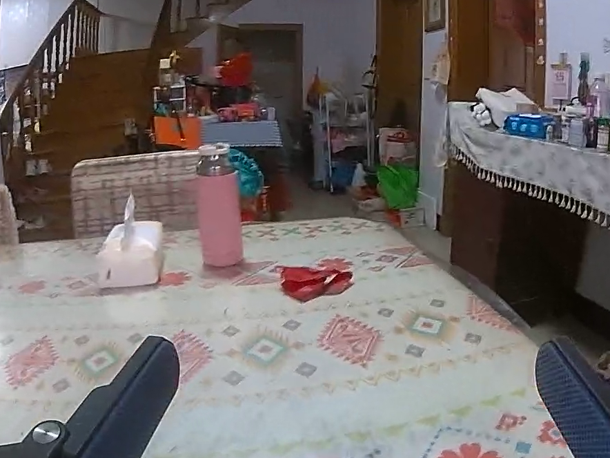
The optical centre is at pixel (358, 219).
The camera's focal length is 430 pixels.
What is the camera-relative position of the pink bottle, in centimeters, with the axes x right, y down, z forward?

(-20.7, -5.5, 59.6)

